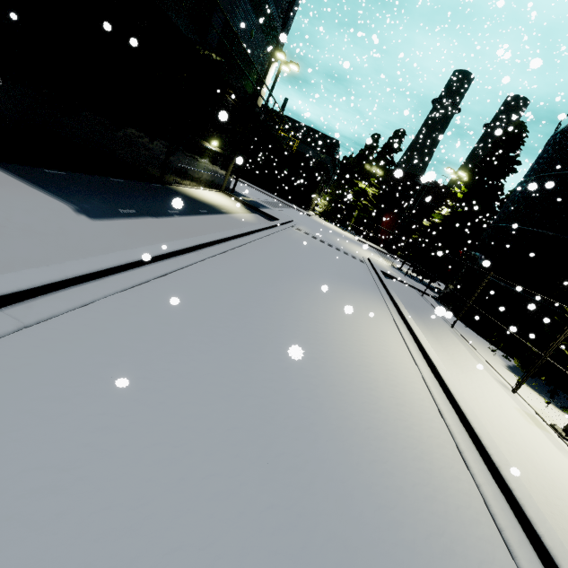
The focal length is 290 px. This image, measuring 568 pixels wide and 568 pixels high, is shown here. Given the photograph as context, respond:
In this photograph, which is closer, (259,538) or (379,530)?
(259,538)

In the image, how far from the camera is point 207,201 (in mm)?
15655

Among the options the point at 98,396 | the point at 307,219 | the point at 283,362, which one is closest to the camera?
the point at 98,396

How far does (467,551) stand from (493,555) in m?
0.42

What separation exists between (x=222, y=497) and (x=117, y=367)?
75.5 inches

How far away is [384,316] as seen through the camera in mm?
11055

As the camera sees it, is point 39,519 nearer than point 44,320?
Yes

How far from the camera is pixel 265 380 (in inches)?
177

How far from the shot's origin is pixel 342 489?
11.0 ft

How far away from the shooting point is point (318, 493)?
3.19 metres

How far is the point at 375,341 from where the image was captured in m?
8.19

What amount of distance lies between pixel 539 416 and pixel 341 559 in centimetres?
861

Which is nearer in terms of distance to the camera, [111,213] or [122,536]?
[122,536]

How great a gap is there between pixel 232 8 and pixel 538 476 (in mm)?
19636

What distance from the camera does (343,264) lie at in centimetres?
1758

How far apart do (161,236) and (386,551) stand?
858 cm

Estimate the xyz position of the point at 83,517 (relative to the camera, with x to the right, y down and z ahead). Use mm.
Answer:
(-1501, 1749, 2166)

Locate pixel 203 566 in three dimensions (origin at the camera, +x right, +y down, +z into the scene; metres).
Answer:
(-0.62, 2.16, 2.21)

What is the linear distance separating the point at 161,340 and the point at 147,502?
2225mm

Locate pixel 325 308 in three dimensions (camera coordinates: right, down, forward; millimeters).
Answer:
(1273, 742, 8854)

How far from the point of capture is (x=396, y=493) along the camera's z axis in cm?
365

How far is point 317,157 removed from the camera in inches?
1678

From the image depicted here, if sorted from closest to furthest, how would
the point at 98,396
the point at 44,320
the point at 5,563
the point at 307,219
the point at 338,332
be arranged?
1. the point at 5,563
2. the point at 98,396
3. the point at 44,320
4. the point at 338,332
5. the point at 307,219
